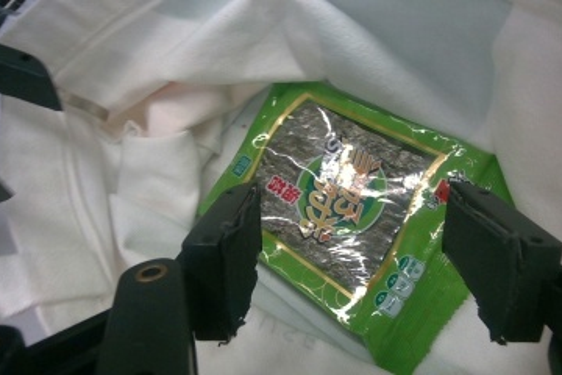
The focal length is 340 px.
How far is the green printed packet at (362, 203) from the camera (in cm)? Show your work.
Actual size ~ 10.3 cm
Edge pixels: (307, 295), (411, 123)
Size in pixels = sqrt((411 - 307)**2 + (295 - 123)**2) = 201 px
Depth = focal length * actual size / size in pixels = 340 * 10.3 / 201 = 17.4 cm
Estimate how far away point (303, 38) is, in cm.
17.9
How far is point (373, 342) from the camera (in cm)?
15.1
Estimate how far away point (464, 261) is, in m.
0.089
